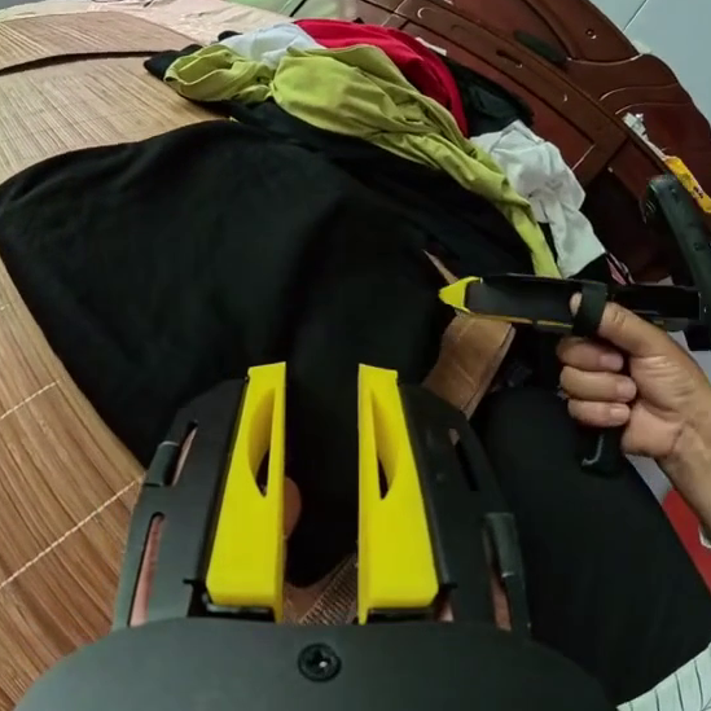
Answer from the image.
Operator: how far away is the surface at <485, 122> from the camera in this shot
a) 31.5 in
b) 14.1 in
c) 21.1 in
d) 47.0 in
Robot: c)
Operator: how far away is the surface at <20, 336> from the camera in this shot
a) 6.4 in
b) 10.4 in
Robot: a)
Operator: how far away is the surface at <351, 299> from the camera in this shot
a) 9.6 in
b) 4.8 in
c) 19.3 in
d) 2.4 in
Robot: a)
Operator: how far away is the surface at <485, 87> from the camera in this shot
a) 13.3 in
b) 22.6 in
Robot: b)
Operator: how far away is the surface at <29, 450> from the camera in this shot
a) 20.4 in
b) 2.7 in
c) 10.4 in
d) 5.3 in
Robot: d)
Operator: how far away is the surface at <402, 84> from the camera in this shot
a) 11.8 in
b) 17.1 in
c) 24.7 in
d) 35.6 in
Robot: b)
